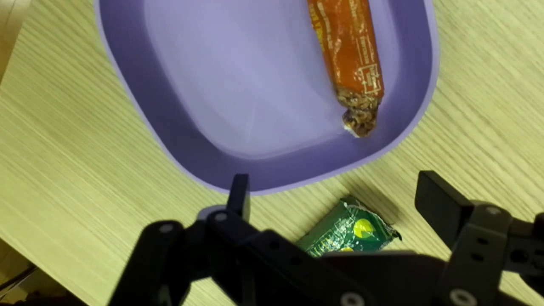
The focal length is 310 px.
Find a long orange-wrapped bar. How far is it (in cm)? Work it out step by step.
Position in the image: (350, 51)
Opposite edges: (327, 70), (378, 60)
Apparent size = sqrt((378 - 327)**2 + (70 - 60)**2) = 52 px
Actual size ~ 2.9 cm
Depth = focal length * actual size / apparent size = 310 * 2.9 / 52 = 17.3 cm
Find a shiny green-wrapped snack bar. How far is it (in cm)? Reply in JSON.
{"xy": [346, 230], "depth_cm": 21.8}
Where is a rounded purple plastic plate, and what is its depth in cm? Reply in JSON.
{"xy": [237, 80], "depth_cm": 21.7}
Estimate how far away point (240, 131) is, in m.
0.231
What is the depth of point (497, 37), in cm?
17.7
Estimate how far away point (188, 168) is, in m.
0.218
